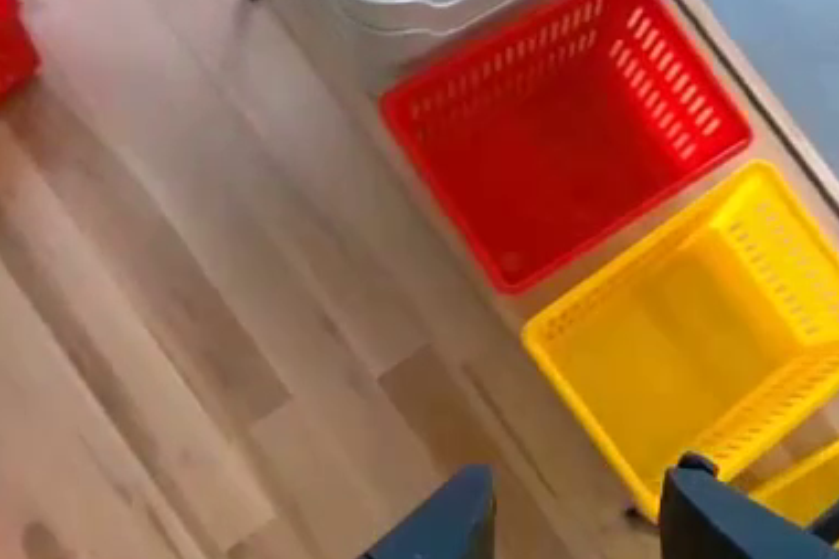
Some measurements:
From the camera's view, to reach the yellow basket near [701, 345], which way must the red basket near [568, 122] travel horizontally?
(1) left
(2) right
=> (2)
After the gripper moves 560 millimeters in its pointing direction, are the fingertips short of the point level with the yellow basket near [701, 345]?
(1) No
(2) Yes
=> (1)
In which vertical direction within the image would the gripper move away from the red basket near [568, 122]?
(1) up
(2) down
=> (2)
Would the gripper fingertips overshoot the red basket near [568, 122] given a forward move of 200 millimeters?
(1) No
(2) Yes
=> (1)
